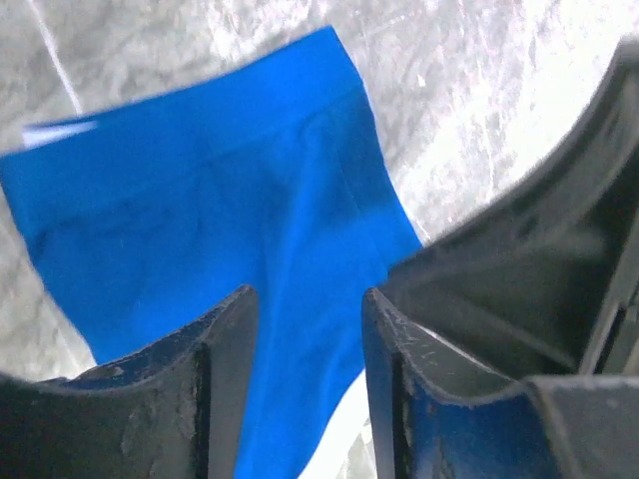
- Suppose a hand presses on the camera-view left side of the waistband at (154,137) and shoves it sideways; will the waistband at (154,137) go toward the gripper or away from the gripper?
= toward the gripper
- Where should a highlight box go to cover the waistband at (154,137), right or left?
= left
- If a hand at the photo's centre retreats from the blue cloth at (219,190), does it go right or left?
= right
